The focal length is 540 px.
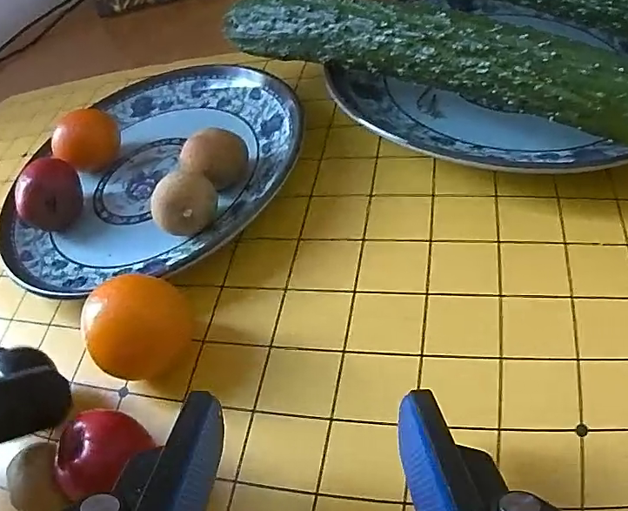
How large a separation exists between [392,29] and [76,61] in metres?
0.297

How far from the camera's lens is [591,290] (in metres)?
0.157

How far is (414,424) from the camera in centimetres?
10.6

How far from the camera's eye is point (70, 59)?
1.265 ft

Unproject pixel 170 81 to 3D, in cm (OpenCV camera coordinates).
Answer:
(-7.8, -9.4, 27.3)

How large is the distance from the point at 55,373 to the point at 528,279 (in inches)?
5.98

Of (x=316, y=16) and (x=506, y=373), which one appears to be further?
(x=316, y=16)

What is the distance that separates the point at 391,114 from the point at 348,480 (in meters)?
0.149

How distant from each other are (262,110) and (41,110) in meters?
0.186

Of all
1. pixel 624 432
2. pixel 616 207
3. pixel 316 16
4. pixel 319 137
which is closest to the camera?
pixel 624 432

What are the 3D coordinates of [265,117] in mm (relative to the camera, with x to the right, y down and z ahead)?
(-22, -63, 239)

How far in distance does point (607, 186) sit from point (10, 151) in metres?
0.329

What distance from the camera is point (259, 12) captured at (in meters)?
0.226

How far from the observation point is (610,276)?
0.159 metres

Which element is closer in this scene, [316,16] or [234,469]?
[234,469]

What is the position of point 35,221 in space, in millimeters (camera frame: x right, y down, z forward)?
(-121, -15, 210)

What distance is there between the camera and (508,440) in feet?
0.438

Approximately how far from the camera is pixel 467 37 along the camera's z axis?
17.3 centimetres

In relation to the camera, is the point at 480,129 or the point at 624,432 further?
the point at 480,129

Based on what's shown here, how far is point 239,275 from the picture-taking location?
0.626 ft

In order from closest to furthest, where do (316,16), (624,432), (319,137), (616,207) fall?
(624,432)
(616,207)
(316,16)
(319,137)

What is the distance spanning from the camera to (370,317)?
0.169 meters

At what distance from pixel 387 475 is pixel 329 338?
0.048 metres
